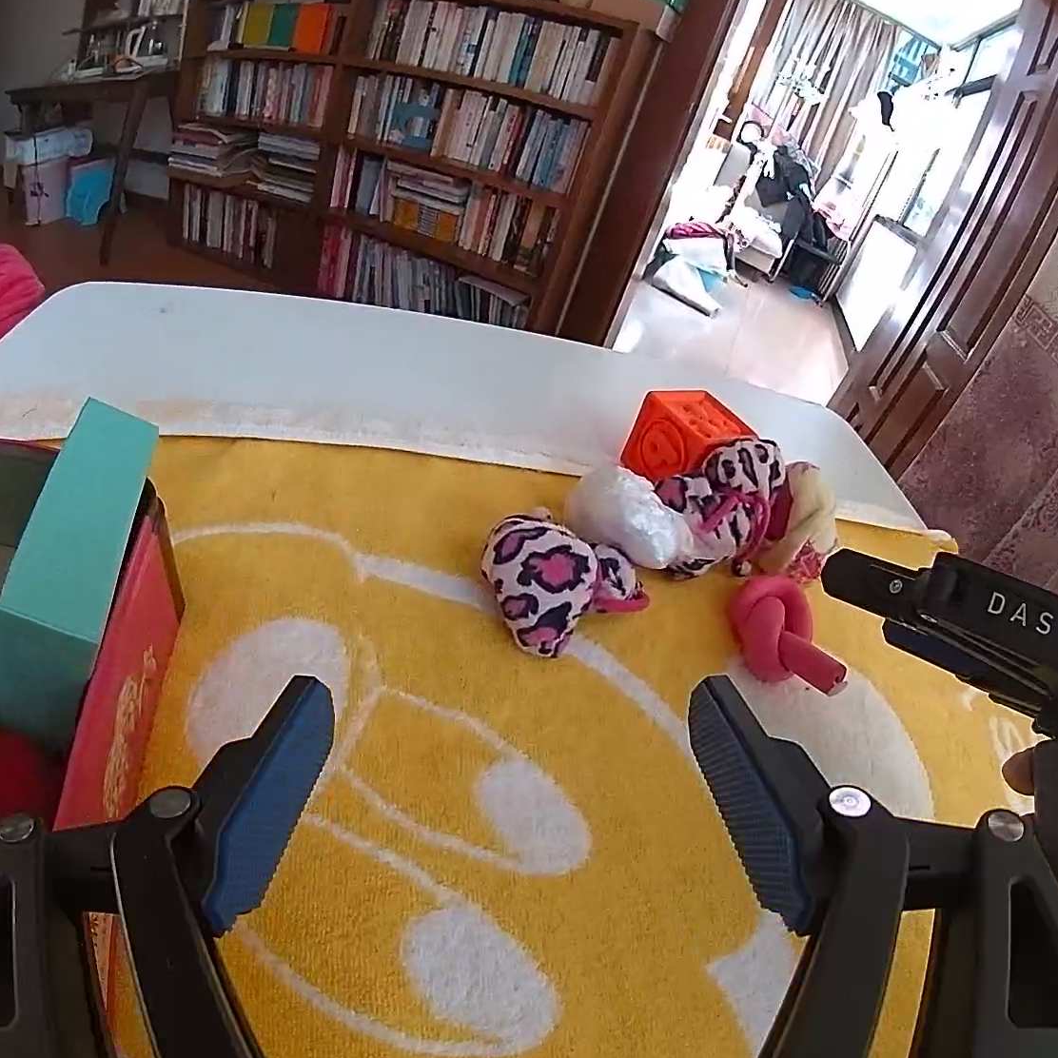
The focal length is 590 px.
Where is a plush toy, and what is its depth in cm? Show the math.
Pixel: (546, 577)
Opposite edges: (523, 515), (581, 617)
Apparent size = sqrt((581 - 523)^2 + (617 - 515)^2) = 117 px
True size ≈ 4.7 cm
Depth = focal length * true size / apparent size = 590 * 4.7 / 117 = 23.7 cm
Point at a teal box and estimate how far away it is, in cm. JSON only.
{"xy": [70, 556], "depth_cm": 11.5}
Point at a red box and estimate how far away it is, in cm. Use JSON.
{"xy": [123, 689], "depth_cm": 14.0}
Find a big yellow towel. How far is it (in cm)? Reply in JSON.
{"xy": [509, 895], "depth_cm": 16.2}
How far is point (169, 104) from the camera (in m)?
1.50
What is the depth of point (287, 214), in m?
1.65
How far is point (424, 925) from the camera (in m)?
0.15
